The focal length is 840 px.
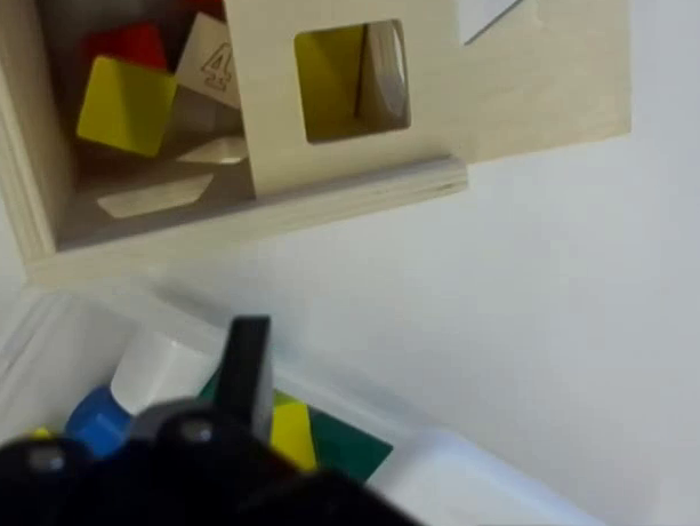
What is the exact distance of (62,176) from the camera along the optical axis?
0.982 ft

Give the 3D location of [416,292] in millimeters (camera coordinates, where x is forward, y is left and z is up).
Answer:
(415, -33, -14)

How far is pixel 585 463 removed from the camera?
471 mm

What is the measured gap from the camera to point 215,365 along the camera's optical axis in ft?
1.194

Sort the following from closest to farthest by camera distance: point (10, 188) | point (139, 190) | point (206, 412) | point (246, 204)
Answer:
point (206, 412), point (10, 188), point (246, 204), point (139, 190)

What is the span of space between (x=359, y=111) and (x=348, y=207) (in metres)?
0.083

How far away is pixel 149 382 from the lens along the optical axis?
36.5 centimetres

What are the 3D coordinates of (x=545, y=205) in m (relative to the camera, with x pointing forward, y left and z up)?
(0.419, -0.097, 0.029)

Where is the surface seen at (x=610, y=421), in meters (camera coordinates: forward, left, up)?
(0.468, -0.144, -0.088)

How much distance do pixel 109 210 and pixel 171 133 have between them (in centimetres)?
7.4

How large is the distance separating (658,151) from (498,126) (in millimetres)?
182

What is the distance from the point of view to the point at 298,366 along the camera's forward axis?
1.343 feet

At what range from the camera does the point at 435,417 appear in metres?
0.436

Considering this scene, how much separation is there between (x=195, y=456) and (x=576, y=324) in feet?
1.186

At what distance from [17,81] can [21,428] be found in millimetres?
195

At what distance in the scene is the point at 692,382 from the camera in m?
0.474

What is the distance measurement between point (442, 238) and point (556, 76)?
14.1 centimetres

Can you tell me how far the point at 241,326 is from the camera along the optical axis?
0.148 m

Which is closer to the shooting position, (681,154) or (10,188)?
(10,188)

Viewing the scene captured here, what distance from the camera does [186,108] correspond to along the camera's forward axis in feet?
1.140

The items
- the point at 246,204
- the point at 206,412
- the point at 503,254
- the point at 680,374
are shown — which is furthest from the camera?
the point at 680,374

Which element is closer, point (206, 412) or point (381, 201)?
point (206, 412)
